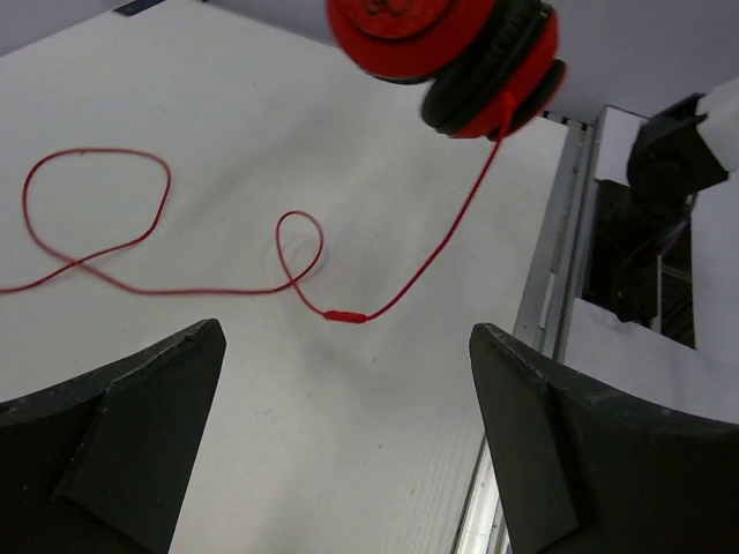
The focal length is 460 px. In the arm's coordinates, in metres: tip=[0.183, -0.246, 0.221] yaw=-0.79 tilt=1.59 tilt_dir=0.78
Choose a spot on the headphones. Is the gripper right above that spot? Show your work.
Headphones: pixel (486, 52)
Spot straight below the gripper: (326, 502)
Offset right in the picture ~ 0.064 m
Offset up in the picture ~ 0.149 m
Picture right, in the arm's axes = (cos(yaw), sin(yaw)) = (cos(-0.79), sin(-0.79)) = (0.704, -0.710)
Picture up, in the arm's axes = (-sin(yaw), cos(yaw)) = (0.710, 0.704)
Move = offset right * picture right + offset up * picture up = 0.064 * (0.704, -0.710) + 0.149 * (0.710, 0.704) = (0.151, 0.059) m
Goal = tip + move = (0.183, -0.246) + (0.151, 0.059) = (0.334, -0.187) m
Distance to move = sqrt(0.151**2 + 0.059**2) = 0.162 m
Lined up (within 0.02 m)? 0.162 >= 0.02, so no
